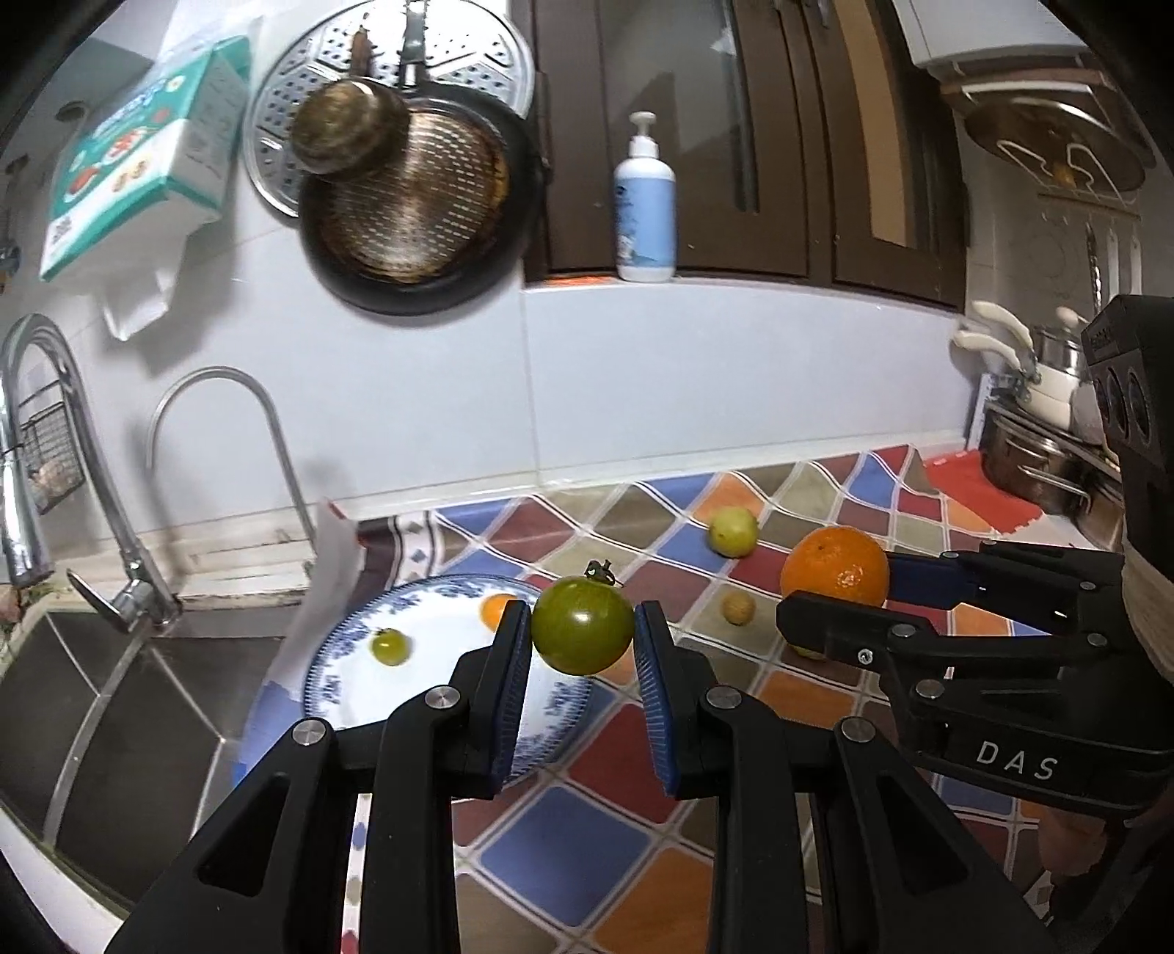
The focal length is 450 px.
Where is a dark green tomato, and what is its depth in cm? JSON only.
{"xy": [582, 624], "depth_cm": 11.2}
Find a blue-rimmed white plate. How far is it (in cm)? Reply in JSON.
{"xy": [331, 679], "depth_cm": 28.1}
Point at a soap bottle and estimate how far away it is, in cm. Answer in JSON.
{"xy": [644, 213], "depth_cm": 36.8}
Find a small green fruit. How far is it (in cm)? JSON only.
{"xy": [389, 646], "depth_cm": 30.0}
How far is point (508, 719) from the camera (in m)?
0.08
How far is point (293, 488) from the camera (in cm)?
32.7
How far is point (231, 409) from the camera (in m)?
0.37
